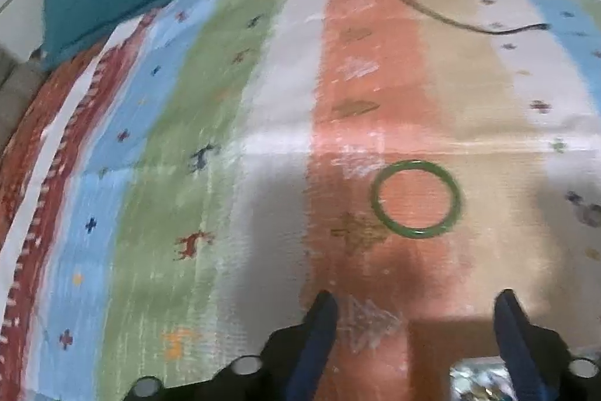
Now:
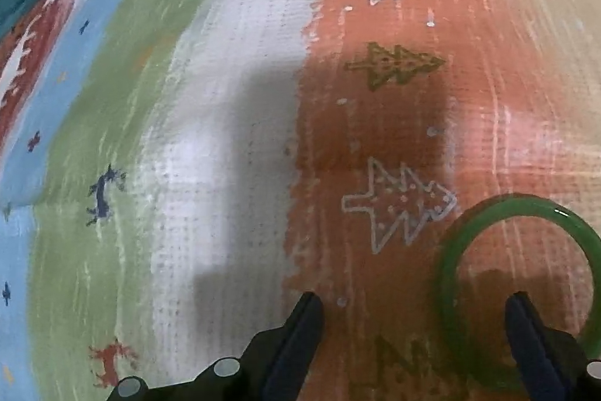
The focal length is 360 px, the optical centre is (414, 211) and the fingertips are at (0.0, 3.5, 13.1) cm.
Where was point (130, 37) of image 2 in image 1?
[201, 84]
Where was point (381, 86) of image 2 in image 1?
[350, 117]
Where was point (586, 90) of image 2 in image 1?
[454, 116]
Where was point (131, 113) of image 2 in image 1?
[219, 121]
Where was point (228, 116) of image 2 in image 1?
[278, 126]
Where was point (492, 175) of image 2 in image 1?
[400, 153]
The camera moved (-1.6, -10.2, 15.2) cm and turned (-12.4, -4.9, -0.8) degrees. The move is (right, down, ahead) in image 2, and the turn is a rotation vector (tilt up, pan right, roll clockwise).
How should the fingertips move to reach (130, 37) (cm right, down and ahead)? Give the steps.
In image 1: (201, 84)
Lens distortion: too large to triangulate
Estimated depth ≈ 16.1 cm
Right of the camera ≈ -18.9 cm
Down from the camera ≈ -11.6 cm
Offset = (right, down, depth) - fingertips = (-18.9, -11.6, 16.1) - (0.0, 3.5, 13.1) = (-18.9, -15.1, 3.0) cm
Between the fingers? no
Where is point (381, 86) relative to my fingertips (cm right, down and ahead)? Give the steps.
In image 1: (350, 117)
Lens distortion: small
With the camera's turn undone = (350, 117) rotated by (12.4, 4.9, 0.8) degrees = (379, 28)
Disparity in y = 28 - 86 = -58 px
Pixels from centre = 28 - 211 = -183 px
Depth = (focal length × move down - pixels from centre × move ahead) / disparity = (360 × (-10.2) - (-183) × 15.2) / (-58) = (-3672 - (-2781.6)) / (-58) = -890.4 / (-58) = 15.4 cm
Right of the camera ≈ -1.5 cm
Down from the camera ≈ -5.5 cm
Offset = (right, down, depth) - fingertips = (-1.5, -5.5, 15.4) - (0.0, 3.5, 13.1) = (-1.5, -9.0, 2.3) cm
Between the fingers? no
